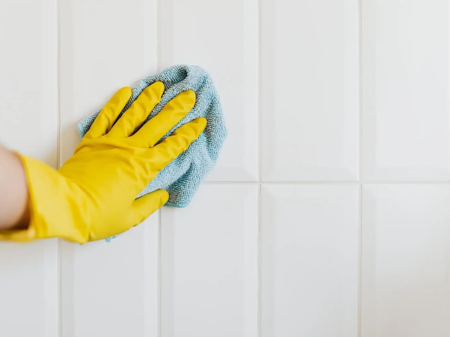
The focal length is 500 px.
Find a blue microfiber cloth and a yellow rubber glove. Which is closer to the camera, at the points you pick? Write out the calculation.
Blue microfiber cloth: pixel (200, 148), depth ~ 51.0 cm
Yellow rubber glove: pixel (107, 172), depth ~ 44.0 cm
Comparison: 44.0 < 51.0
Closer: yellow rubber glove
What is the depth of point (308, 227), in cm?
53.8
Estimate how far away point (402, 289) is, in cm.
53.8
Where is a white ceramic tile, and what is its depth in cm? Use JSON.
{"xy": [310, 260], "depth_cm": 53.8}
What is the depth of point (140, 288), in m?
0.534
